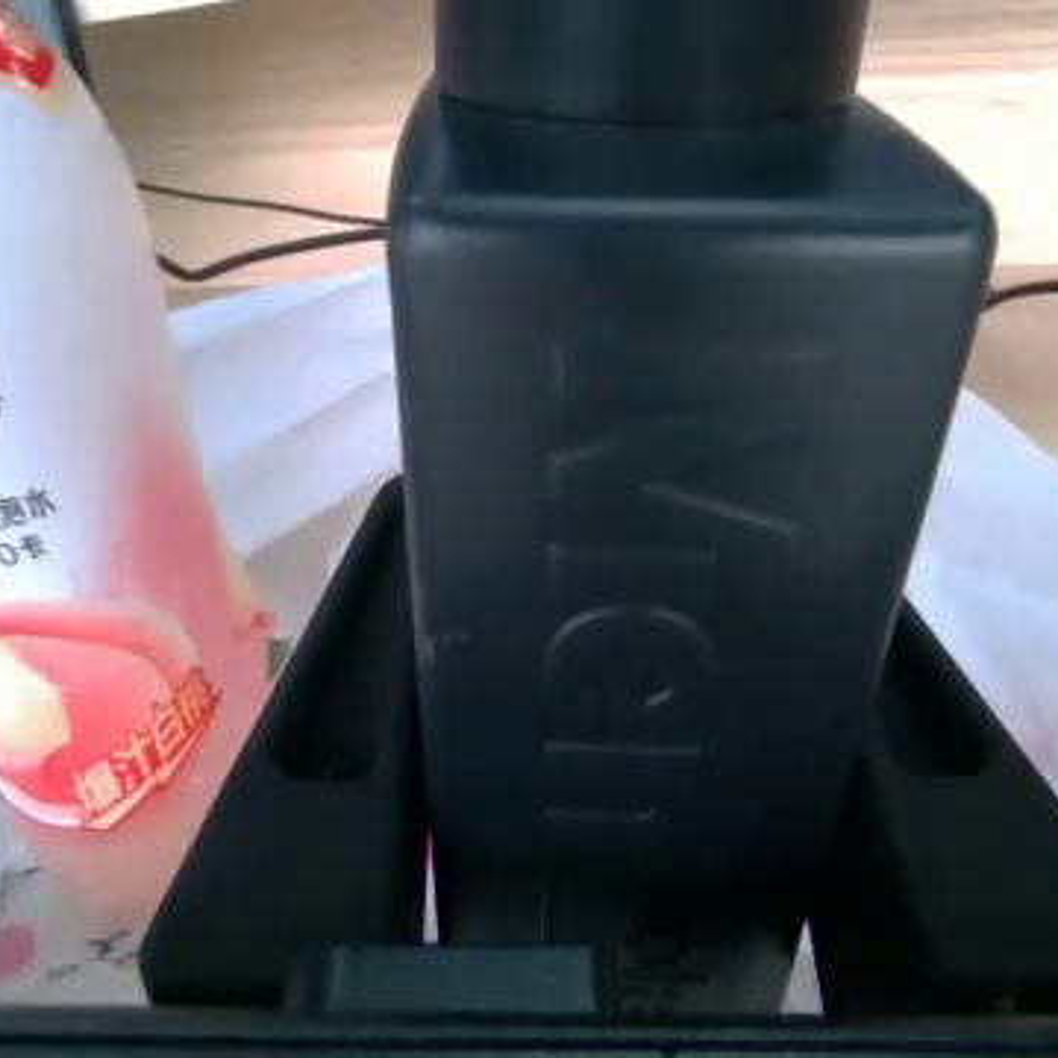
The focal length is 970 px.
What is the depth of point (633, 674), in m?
0.07
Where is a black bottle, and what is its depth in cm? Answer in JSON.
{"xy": [692, 248], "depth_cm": 5.4}
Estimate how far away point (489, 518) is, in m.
0.07
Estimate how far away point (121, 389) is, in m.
0.15
